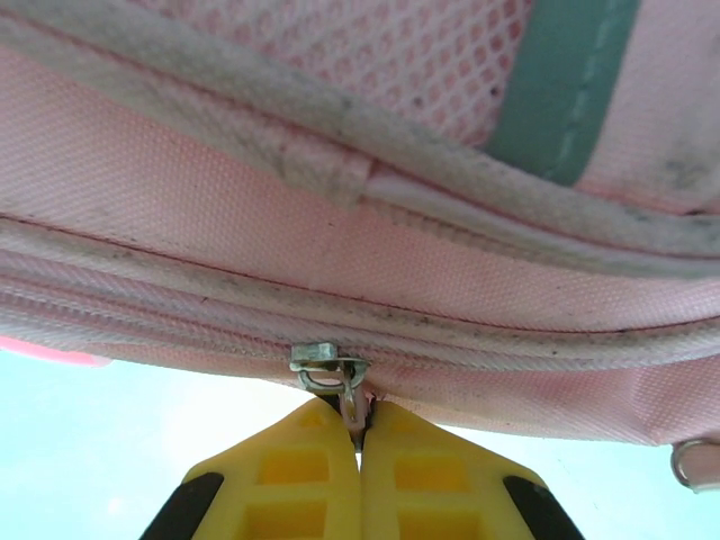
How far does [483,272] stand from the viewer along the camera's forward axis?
0.217 ft

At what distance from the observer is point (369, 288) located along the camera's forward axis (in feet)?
0.236

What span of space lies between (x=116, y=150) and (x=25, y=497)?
185 mm

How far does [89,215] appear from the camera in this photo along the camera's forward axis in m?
0.066

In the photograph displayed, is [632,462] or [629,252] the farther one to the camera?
[632,462]

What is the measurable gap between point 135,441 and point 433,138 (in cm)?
17.2

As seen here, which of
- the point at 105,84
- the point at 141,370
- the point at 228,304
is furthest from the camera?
the point at 141,370

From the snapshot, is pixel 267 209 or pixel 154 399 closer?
pixel 267 209

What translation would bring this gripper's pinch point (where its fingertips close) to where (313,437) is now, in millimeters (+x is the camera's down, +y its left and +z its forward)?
(-5, 9, -19)

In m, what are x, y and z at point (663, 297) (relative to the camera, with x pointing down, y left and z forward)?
(0.004, -0.044, 0.063)

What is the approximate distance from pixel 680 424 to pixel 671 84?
61 millimetres

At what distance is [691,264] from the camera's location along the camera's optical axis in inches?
2.22

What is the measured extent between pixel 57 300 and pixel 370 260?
56 mm

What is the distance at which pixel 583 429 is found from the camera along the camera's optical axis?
85 mm

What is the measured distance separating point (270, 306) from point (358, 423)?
0.089 ft

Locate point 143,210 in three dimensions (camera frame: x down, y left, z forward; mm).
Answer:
(-9, 32, 65)

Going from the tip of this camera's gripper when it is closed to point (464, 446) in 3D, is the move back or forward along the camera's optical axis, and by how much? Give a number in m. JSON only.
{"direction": "back", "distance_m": 0.021}

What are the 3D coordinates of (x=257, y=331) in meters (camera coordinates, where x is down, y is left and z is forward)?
(0.011, 0.018, 0.078)

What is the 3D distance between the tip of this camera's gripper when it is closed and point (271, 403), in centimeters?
8.3

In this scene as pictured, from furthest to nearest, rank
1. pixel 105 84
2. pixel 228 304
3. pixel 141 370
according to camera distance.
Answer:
1. pixel 141 370
2. pixel 228 304
3. pixel 105 84

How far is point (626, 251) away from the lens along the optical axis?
5.6 centimetres

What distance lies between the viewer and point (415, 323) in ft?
0.237

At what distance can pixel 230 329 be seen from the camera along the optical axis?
79 millimetres

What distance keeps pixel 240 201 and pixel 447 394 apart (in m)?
0.054

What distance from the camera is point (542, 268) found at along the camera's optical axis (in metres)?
0.063

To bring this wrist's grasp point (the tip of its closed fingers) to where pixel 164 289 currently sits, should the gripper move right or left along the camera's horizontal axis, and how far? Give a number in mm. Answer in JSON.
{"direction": "left", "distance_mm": 34}

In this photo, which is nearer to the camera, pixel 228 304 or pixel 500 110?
pixel 500 110
